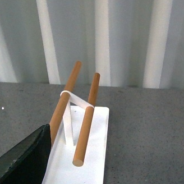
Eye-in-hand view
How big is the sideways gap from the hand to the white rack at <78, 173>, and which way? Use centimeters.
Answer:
8.6 cm to the left.
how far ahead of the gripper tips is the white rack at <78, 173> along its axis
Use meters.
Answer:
Around 0.202 m.
